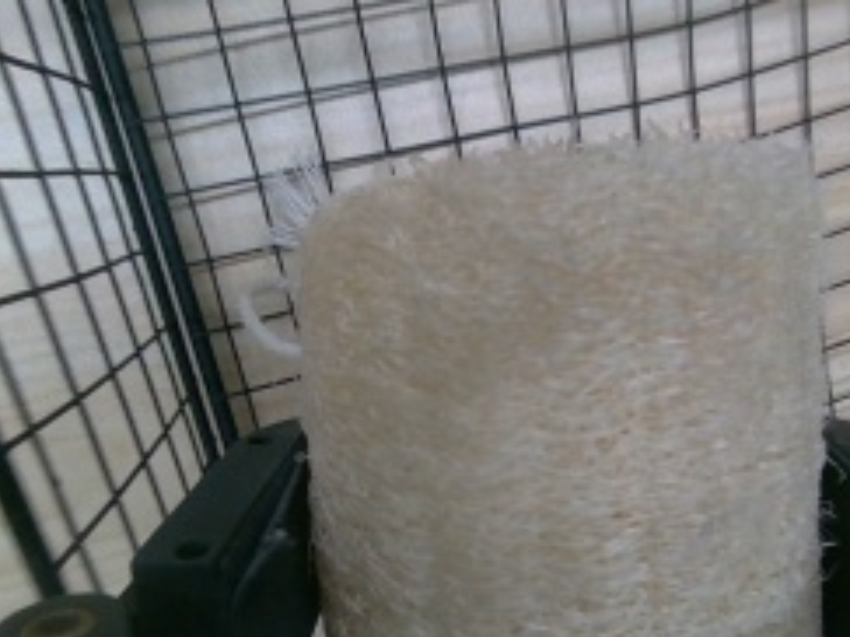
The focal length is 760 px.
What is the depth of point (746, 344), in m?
0.067
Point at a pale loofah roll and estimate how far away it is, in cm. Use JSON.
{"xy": [564, 379], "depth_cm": 6.4}
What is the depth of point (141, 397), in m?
0.153
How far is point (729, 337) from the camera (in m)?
0.066
